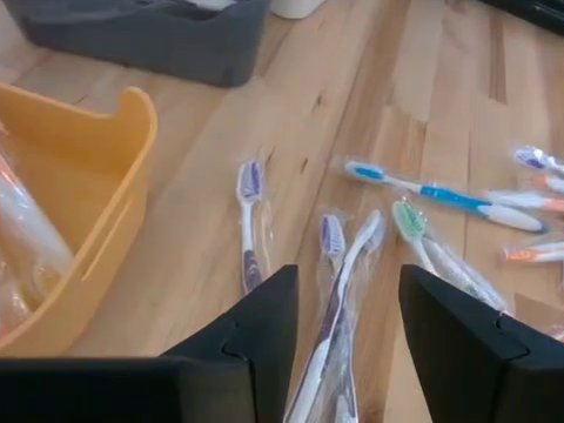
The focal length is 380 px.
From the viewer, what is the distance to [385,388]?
216 mm

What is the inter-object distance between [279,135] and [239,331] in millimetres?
252

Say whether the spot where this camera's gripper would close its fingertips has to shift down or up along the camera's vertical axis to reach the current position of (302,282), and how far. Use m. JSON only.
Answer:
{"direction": "down", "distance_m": 0.025}

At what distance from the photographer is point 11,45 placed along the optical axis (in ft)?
0.995

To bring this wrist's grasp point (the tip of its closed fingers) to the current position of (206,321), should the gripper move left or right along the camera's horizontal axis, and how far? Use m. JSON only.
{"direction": "left", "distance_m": 0.064}

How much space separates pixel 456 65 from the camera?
409mm

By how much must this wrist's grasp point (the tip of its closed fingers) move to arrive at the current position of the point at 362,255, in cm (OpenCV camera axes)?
(3.3, 0.9, 14.3)

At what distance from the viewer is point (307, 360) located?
0.694 feet

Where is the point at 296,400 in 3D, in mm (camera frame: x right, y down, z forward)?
(8, 97, 195)

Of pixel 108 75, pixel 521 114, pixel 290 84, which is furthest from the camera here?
pixel 521 114

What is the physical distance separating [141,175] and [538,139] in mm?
382

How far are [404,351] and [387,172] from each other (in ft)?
0.468

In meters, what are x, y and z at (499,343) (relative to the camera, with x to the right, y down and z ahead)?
(0.036, 0.022, 0.059)

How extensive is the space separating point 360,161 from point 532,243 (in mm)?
159

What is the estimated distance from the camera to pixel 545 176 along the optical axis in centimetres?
33.6

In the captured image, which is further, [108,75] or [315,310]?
[108,75]

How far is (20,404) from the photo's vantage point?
3.7 cm

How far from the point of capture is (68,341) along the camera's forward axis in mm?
193

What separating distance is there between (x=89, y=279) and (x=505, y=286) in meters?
0.269

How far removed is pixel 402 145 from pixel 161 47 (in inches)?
8.23

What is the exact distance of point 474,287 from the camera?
24.5 cm

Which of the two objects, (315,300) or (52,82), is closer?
(315,300)

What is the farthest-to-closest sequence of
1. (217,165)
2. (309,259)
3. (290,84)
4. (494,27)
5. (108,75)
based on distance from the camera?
(494,27), (290,84), (108,75), (217,165), (309,259)

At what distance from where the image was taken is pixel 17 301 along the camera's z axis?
0.183 m

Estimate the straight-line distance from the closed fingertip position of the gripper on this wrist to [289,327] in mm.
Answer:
31

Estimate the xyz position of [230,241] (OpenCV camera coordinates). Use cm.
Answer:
(-3.2, 1.9, 24.9)

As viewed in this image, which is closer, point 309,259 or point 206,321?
point 206,321
